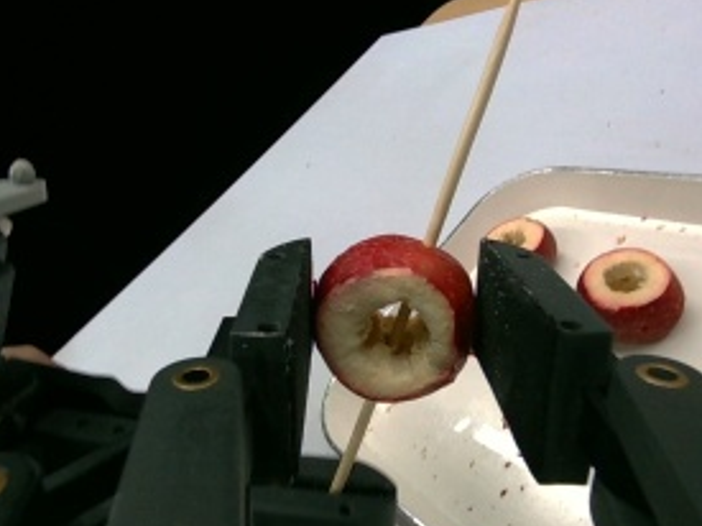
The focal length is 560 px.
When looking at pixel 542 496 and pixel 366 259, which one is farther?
pixel 542 496

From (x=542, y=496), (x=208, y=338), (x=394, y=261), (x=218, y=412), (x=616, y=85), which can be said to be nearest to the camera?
(x=218, y=412)

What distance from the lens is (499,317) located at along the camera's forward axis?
0.09 metres

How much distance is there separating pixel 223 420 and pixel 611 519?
0.05 meters

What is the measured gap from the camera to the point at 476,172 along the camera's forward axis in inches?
12.18

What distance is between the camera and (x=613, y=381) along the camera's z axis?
0.224 ft

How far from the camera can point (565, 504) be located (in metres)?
0.16

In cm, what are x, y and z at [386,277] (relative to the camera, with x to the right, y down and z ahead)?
(0.5, 0.2, 8.2)

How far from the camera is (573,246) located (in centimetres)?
22.5

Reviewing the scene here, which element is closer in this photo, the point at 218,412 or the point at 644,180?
the point at 218,412

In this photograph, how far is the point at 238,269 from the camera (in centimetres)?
39.7

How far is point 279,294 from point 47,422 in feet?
0.30

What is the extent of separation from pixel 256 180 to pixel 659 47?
1.103ft

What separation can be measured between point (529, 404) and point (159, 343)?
35.0 cm

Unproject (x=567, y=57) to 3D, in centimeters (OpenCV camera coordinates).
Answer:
(13.5, -12.7, 34.0)

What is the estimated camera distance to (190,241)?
49.9 cm

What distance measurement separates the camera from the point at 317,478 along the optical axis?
13.4 cm

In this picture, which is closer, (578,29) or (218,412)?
(218,412)

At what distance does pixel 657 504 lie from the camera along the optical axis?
0.05 m

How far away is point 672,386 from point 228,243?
40.0 cm

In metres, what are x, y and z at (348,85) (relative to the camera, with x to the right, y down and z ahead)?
(-0.002, -0.179, 0.553)

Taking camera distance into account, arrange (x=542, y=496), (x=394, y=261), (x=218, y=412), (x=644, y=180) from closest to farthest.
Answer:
(x=218, y=412), (x=394, y=261), (x=542, y=496), (x=644, y=180)

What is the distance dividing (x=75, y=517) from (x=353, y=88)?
518 millimetres
